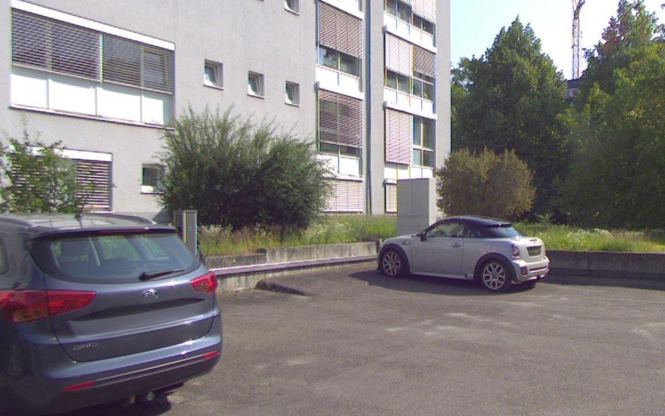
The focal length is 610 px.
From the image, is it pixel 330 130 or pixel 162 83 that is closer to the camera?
pixel 162 83

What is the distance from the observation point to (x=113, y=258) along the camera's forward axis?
4.43 meters

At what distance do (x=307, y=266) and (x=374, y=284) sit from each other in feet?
6.83

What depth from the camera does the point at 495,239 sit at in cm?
1138

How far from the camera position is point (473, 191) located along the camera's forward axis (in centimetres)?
2282

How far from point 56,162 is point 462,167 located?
591 inches

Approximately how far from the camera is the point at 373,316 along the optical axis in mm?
8711

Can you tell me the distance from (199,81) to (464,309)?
11.6m

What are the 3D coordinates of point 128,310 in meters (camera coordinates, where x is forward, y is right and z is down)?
(4.39, -1.39, 0.68)

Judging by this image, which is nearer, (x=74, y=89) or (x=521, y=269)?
(x=521, y=269)

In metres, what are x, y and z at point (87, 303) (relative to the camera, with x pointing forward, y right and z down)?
(4.14, -1.57, 0.60)

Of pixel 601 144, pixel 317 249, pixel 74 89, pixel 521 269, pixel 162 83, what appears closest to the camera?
pixel 521 269

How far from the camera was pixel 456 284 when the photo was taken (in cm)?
1195

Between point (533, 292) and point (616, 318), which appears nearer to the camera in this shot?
point (616, 318)

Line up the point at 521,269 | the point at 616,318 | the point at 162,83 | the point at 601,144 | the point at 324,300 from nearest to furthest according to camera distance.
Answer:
the point at 616,318 → the point at 324,300 → the point at 521,269 → the point at 162,83 → the point at 601,144

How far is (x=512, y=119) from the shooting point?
3590cm

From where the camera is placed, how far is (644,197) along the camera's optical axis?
19261 millimetres

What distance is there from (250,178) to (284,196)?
0.81 metres

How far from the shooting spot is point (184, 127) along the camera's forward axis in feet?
43.2

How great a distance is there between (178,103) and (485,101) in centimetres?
2440

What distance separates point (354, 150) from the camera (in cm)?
2463

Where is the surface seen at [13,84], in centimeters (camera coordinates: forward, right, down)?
(1433, -695, -260)

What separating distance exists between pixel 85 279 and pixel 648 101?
20656mm
